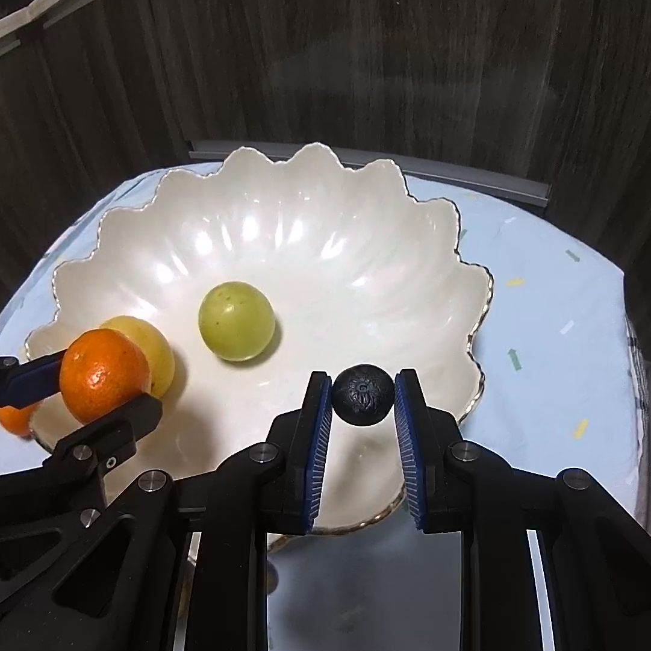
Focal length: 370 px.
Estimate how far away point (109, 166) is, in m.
0.651
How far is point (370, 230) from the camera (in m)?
0.261
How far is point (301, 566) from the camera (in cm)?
14.7
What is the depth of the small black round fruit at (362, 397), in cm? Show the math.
True size ≈ 2.0 cm
Endpoints: (362, 364), (362, 426)
Apparent size = 426 - 364 = 62 px
Depth = focal length · true size / apparent size = 370 · 2.0 / 62 = 11.9 cm
